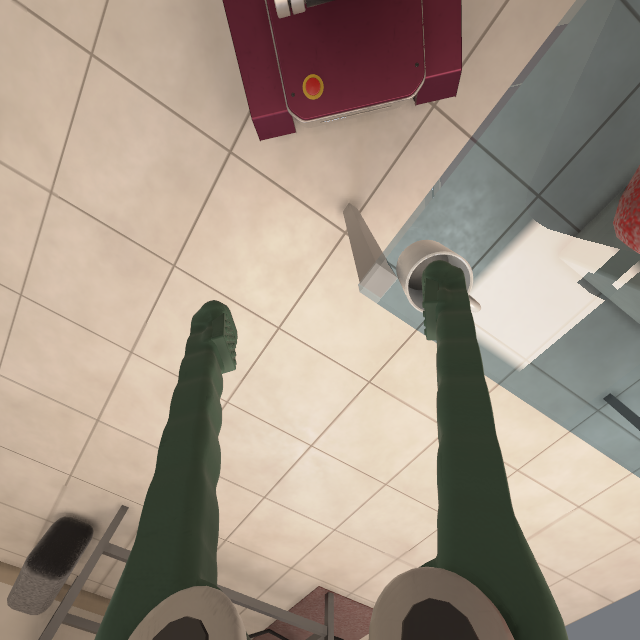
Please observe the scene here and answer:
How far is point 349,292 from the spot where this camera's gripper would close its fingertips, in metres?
1.086

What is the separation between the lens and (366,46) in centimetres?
72.3

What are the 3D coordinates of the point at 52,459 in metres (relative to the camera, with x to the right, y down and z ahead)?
(-1.346, 0.702, 1.678)

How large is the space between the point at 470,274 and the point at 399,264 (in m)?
0.081

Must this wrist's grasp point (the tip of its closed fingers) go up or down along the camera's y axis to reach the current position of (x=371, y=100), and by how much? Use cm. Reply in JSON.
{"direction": "up", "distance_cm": 49.5}

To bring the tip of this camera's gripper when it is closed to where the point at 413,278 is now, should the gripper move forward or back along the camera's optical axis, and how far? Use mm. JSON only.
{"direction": "forward", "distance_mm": 242}

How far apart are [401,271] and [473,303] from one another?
8.6 cm

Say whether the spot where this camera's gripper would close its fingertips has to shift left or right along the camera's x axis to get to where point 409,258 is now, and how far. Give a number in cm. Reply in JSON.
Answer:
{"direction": "right", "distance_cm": 9.6}

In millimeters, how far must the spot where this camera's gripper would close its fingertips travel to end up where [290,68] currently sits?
797

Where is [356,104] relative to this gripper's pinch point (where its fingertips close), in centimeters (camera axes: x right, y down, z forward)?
(8.2, -48.9, 59.7)

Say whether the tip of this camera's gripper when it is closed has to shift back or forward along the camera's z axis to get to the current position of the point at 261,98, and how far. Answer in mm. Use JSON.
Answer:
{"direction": "forward", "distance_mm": 655}

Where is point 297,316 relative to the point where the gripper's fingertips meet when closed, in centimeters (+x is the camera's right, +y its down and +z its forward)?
(-9.0, -0.4, 112.5)

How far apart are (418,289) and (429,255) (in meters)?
0.089

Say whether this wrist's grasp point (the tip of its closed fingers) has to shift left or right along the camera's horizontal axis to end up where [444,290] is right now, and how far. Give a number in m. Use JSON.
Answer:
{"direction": "right", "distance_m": 0.048}

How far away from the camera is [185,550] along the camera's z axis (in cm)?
6.1

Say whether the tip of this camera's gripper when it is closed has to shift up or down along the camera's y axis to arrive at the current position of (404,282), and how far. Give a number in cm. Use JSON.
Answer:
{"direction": "up", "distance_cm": 3.1}

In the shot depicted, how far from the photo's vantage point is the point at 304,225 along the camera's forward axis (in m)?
1.150

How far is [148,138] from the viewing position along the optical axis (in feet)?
3.443

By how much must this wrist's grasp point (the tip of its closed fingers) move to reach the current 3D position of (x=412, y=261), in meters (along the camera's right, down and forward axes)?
(0.095, -0.053, 0.180)

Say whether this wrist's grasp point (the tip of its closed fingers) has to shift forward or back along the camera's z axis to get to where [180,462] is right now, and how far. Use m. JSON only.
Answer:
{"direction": "back", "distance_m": 0.092}
